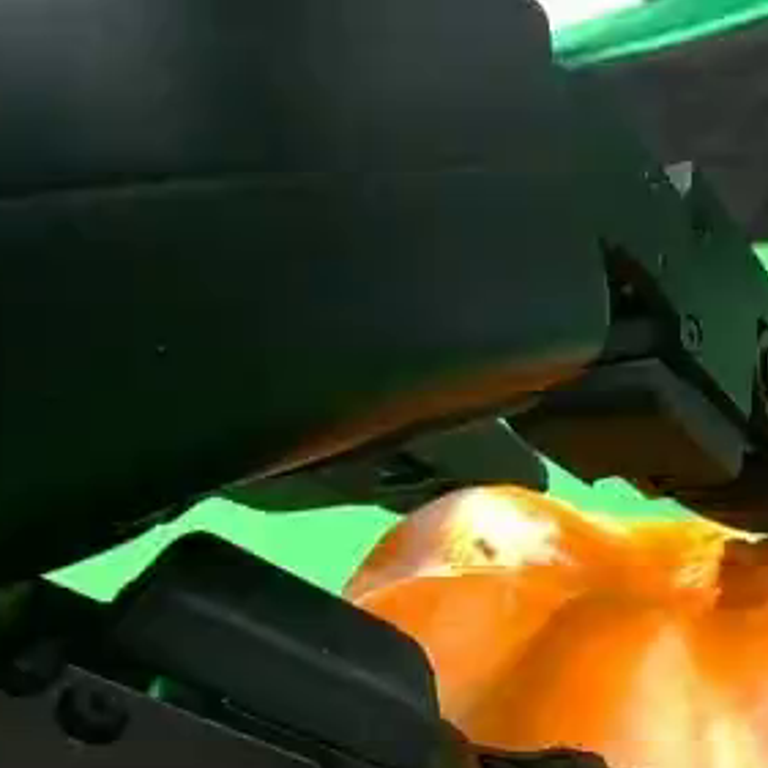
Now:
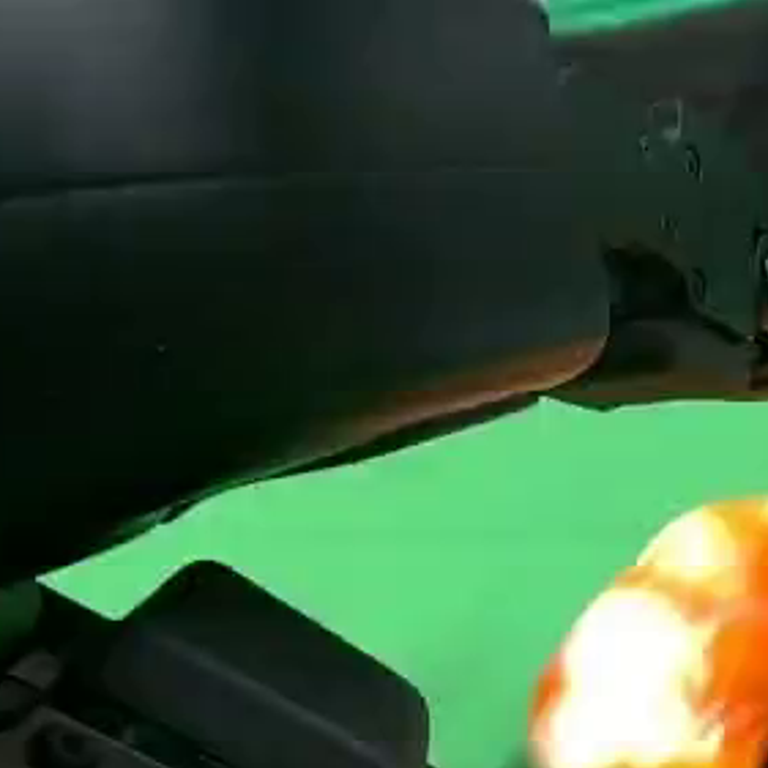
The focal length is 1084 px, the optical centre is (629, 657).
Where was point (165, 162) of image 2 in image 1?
on the gripper
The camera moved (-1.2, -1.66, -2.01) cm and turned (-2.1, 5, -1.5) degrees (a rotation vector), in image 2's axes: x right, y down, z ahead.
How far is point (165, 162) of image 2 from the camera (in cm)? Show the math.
In image 1: it moves with the camera, so can't triangulate
Depth ~ 6.0 cm
